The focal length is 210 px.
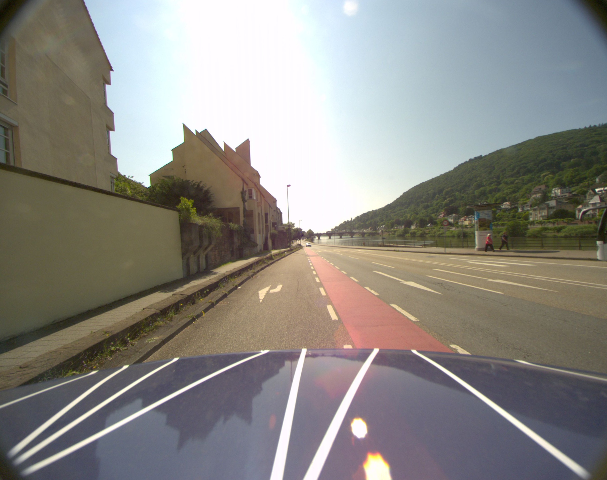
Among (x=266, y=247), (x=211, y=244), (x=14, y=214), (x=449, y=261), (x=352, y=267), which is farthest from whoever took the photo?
(x=266, y=247)

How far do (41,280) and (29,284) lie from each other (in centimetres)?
20

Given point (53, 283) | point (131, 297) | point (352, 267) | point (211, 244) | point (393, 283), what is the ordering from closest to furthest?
1. point (53, 283)
2. point (131, 297)
3. point (393, 283)
4. point (211, 244)
5. point (352, 267)

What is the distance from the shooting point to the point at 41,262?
391 cm

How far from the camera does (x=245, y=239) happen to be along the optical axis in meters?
24.1

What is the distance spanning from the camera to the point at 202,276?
34.1 ft

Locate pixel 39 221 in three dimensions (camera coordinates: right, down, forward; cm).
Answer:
(-487, -39, 392)

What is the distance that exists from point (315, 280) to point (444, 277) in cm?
550

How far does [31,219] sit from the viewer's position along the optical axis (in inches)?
149

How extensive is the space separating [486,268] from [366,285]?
8.17 meters

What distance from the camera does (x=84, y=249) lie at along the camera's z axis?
4.76 m

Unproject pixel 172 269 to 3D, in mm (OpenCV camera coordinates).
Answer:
(-5256, 1066, 8475)

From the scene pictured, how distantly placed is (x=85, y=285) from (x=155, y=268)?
2658 mm

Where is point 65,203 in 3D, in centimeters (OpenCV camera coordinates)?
(-495, -80, 441)

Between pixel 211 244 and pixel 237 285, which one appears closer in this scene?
pixel 237 285

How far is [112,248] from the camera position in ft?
18.2

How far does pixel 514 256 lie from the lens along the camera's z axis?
15.5 meters

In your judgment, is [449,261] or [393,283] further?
[449,261]

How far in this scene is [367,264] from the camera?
573 inches

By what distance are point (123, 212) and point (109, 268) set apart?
1.62 m

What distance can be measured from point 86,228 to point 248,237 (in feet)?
71.1

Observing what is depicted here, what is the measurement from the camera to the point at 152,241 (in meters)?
7.29

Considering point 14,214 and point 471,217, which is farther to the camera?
point 471,217
